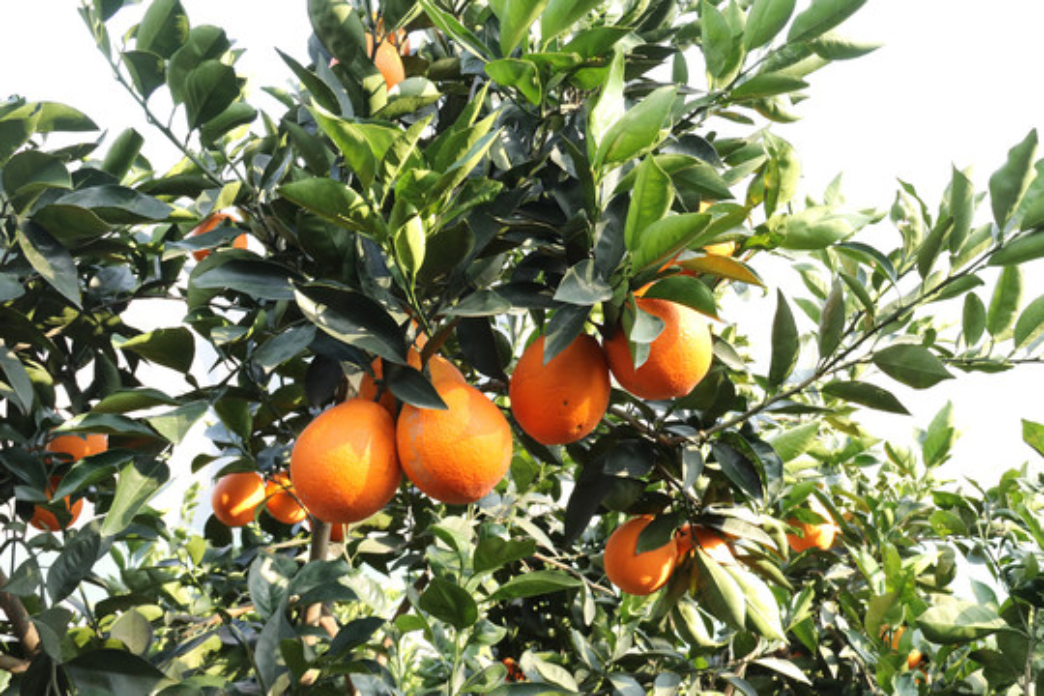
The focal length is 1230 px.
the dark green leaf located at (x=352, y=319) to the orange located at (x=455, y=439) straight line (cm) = 10
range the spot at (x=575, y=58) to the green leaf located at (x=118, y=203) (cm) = 37
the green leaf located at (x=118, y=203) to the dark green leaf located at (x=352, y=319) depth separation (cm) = 15
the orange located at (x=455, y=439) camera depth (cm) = 75
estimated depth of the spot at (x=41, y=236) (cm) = 89
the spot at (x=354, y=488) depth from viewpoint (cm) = 76
